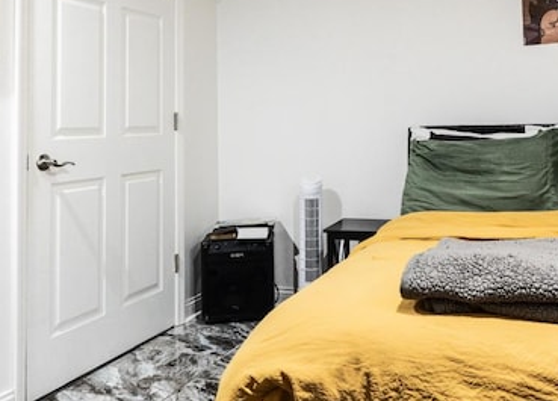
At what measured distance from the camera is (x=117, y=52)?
3.05 metres

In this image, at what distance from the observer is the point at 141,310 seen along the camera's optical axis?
10.7 feet

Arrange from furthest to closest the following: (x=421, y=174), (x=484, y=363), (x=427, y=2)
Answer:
(x=427, y=2), (x=421, y=174), (x=484, y=363)

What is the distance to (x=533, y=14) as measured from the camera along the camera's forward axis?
3273 millimetres

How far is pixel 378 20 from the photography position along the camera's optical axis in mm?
3591

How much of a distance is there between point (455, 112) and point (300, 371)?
2590 millimetres

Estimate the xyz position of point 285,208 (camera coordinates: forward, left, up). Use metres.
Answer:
(3.89, -0.04, -0.05)

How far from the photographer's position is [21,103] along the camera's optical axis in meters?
2.49

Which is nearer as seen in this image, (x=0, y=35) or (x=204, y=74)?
(x=0, y=35)

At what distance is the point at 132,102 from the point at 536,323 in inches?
95.0

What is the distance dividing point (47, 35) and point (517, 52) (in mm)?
2287

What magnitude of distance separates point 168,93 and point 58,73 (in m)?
0.82

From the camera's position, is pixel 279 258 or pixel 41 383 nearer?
pixel 41 383

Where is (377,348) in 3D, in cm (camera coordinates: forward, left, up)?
(117, -18, -27)

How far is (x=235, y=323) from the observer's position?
3597 millimetres

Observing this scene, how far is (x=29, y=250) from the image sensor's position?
8.46ft

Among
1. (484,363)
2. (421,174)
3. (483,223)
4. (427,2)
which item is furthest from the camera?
(427,2)

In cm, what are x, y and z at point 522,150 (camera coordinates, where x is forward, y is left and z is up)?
(280, -108, 22)

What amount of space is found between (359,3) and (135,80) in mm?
1342

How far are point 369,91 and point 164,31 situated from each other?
3.83ft

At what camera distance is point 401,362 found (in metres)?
1.14

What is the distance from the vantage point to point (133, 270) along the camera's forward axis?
321cm
